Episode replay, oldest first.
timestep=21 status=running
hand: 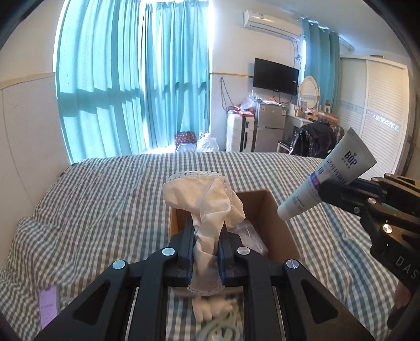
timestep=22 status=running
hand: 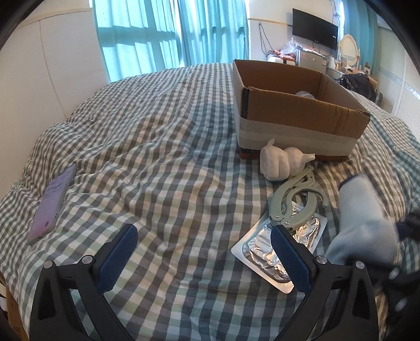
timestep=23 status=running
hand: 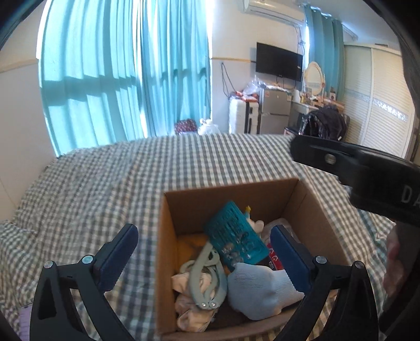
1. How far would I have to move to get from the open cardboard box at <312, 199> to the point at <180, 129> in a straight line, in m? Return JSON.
{"value_m": 2.02}
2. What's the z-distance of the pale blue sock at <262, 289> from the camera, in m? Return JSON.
{"value_m": 0.14}
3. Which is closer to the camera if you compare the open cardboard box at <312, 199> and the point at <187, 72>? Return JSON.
{"value": "open cardboard box at <312, 199>"}
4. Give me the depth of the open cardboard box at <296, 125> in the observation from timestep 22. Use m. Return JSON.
{"value_m": 0.17}
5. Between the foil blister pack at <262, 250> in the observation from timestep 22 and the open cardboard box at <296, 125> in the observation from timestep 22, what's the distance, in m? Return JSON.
{"value_m": 0.15}
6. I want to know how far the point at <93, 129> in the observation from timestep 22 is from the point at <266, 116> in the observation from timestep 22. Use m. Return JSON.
{"value_m": 0.40}
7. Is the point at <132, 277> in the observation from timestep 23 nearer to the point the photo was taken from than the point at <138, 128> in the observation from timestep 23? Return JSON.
{"value": true}
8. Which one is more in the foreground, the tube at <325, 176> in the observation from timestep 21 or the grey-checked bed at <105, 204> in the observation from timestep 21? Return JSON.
{"value": "tube"}
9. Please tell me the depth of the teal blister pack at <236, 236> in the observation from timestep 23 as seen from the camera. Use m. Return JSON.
{"value_m": 0.21}
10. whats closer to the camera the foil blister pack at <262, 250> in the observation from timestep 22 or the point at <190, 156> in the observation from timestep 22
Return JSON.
{"value": "foil blister pack at <262, 250> in the observation from timestep 22"}
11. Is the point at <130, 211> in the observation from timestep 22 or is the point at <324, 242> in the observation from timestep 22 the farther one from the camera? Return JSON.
{"value": "point at <130, 211> in the observation from timestep 22"}
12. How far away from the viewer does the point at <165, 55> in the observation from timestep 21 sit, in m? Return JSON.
{"value_m": 1.66}
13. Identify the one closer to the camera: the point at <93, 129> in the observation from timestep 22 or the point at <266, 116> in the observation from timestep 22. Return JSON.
{"value": "point at <266, 116> in the observation from timestep 22"}
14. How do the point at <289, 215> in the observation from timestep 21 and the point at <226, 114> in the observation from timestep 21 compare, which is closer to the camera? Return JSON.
{"value": "point at <289, 215> in the observation from timestep 21"}
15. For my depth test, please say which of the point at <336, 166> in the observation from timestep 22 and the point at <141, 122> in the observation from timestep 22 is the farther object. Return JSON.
{"value": "point at <141, 122> in the observation from timestep 22"}
